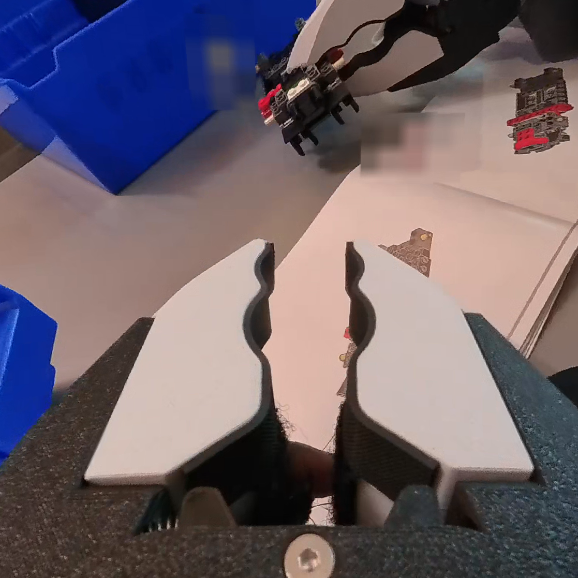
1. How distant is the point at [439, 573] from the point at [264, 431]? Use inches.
Straight line: 1.3 in.
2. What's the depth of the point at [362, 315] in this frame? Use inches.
Somewhere near 3.9 in.
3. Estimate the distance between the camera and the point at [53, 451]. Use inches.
It's roughly 2.8 in from the lens.
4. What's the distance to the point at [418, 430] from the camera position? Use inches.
2.7 in from the camera.
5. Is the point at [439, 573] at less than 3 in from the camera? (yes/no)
Yes.
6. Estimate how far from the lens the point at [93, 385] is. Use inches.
3.2 in, roughly.
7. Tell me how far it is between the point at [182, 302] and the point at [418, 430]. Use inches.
Roughly 2.4 in.
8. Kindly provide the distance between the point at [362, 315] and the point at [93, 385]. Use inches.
roughly 2.3 in
